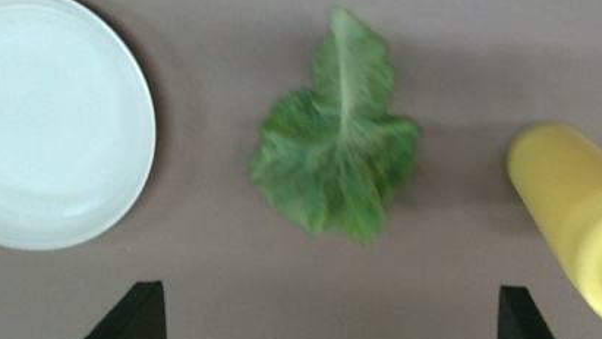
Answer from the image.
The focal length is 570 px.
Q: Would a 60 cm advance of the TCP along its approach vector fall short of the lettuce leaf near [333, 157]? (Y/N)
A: N
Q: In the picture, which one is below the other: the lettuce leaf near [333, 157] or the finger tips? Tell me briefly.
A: The finger tips appear below the lettuce leaf near [333, 157] in the picture.
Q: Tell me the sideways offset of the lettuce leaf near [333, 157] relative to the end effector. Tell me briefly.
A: Looks like 1.7 cm left.
